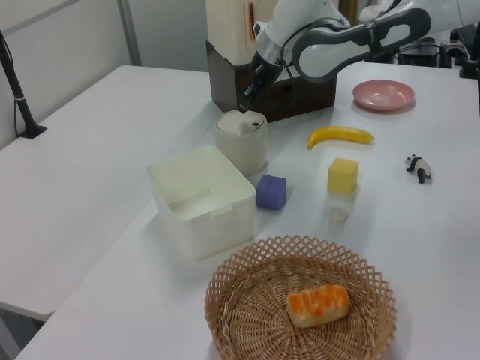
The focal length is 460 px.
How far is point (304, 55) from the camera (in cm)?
88.8
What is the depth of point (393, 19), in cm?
82.2
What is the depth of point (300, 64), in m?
0.906
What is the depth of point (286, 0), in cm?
92.8
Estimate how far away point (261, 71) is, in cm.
104.8
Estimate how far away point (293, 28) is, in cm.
95.1
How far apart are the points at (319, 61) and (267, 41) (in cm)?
16.2
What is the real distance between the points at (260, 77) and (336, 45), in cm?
23.6
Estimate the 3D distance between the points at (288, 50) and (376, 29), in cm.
21.4
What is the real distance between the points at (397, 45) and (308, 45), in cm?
16.4
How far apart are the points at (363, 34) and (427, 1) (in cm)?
12.0
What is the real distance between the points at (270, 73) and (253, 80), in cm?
4.5
